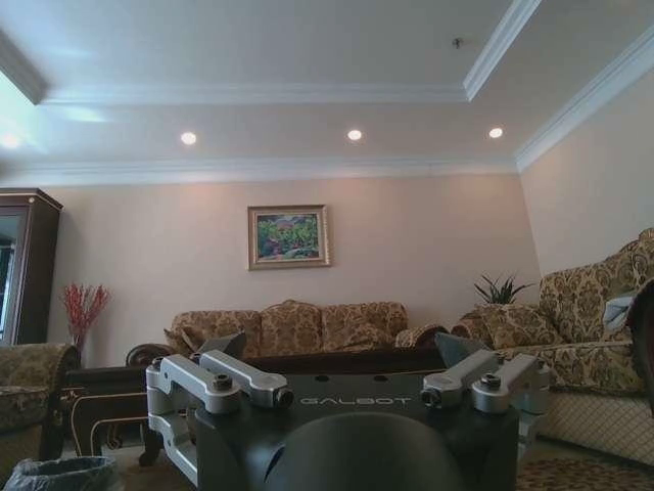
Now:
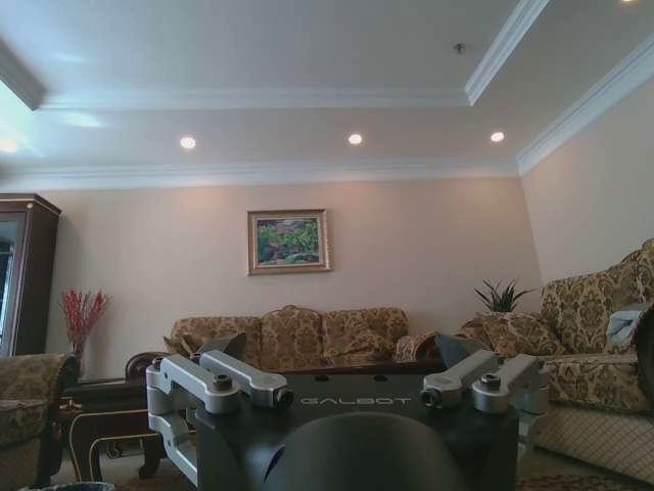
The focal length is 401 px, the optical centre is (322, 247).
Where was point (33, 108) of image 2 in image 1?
[35, 103]
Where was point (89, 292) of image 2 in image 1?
[90, 286]
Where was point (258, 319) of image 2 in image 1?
[257, 313]
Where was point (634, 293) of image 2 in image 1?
[630, 281]
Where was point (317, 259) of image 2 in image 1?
[316, 254]
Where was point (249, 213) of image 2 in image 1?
[250, 208]
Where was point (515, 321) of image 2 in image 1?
[513, 312]
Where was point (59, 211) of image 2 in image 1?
[60, 206]
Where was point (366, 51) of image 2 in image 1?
[365, 46]
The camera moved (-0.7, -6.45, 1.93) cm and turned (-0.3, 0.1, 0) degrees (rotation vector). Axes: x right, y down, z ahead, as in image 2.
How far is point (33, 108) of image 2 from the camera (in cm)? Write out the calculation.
Match in image 1: (35, 103)
Lens distortion: small
With the camera's turn undone = (35, 103) rotated by (0.3, -0.1, 0) degrees = (33, 100)
Disparity in y = 100 − 108 = -8 px, too small to triangulate
Estimated depth ≈ 281.4 cm
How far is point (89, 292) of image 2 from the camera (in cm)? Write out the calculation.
Match in image 1: (90, 286)
Lens distortion: small
With the camera's turn undone = (90, 286) rotated by (0.3, -0.1, 0) degrees = (89, 284)
Disparity in y = 284 − 292 = -8 px, too small to triangulate
Estimated depth ≈ 343.6 cm
